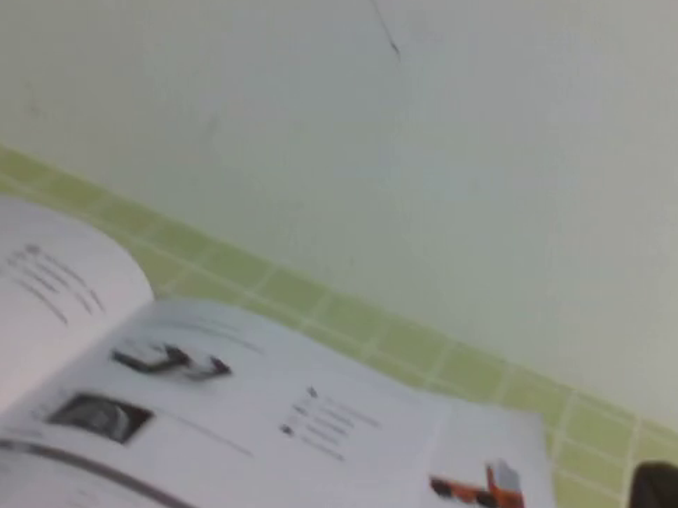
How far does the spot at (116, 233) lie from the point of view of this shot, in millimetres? roughly 634 millimetres
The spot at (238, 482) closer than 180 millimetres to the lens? no
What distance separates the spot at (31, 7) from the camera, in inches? roughly 26 inches
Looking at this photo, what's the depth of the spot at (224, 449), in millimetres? roughly 442 millimetres
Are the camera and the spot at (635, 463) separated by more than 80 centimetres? no
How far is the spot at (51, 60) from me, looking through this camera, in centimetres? roughly 69 centimetres
